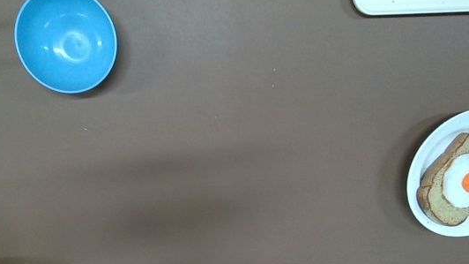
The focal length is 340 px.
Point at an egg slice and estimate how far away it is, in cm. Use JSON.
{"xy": [456, 177], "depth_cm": 56.1}
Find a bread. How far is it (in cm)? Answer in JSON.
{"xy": [435, 204], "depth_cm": 56.3}
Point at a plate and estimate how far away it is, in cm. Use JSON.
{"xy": [438, 140], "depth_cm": 56.0}
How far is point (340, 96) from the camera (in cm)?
54.9
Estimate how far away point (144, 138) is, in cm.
55.1
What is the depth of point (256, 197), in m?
0.590
